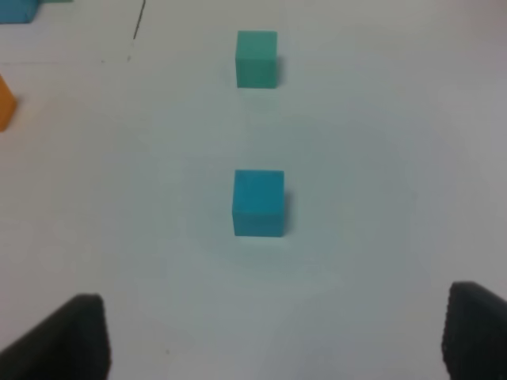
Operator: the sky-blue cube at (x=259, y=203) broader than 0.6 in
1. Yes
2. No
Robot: 1. Yes
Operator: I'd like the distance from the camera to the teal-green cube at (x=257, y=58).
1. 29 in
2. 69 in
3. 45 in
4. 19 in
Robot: 4. 19 in
